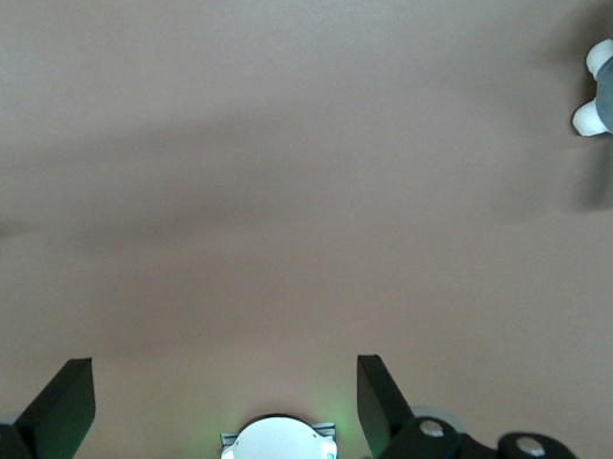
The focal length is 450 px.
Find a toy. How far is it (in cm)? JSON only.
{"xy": [598, 117], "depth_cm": 52.2}
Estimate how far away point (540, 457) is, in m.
0.09
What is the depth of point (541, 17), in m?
0.52
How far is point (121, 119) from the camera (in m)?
0.57
